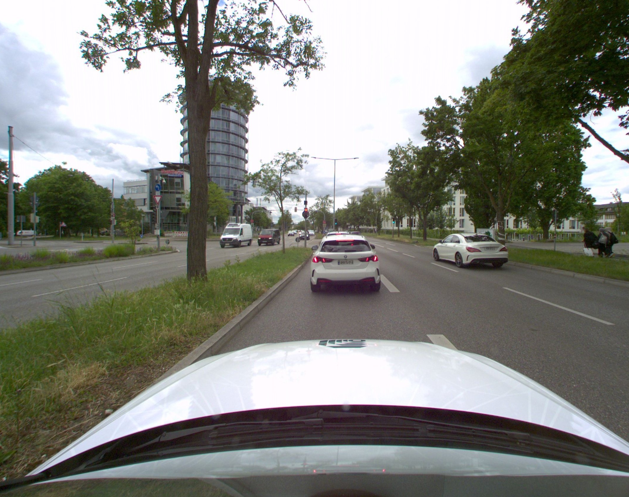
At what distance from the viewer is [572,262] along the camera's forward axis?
31.7 ft

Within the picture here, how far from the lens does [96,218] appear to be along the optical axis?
5326 cm

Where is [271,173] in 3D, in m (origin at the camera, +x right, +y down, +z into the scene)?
(-2.17, -3.92, 14.99)

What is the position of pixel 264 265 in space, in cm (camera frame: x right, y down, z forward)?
(-189, 64, 1144)

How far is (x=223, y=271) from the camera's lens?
944 cm

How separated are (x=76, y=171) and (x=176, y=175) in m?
18.3

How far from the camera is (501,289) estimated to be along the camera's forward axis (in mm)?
6929

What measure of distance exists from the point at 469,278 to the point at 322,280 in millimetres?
4950

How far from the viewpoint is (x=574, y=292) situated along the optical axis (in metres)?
6.35

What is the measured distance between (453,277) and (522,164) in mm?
14695

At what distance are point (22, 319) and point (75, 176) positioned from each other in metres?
59.4

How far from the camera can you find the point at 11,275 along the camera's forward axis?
1285 centimetres

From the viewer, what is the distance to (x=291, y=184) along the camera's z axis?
1633 cm

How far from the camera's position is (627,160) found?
823 centimetres

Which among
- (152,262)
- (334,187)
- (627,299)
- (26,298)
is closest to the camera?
(627,299)

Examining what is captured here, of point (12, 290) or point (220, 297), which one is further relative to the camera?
point (12, 290)

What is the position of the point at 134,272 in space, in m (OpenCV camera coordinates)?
(-7.25, 0.93, 12.42)

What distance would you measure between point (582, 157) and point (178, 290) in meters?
38.5

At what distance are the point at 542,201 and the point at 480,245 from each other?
29370mm

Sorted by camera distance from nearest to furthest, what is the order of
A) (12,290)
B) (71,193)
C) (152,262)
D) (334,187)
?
(12,290) → (152,262) → (334,187) → (71,193)

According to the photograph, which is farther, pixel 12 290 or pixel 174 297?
pixel 12 290

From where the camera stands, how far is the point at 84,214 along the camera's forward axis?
169ft

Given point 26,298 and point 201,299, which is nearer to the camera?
point 201,299
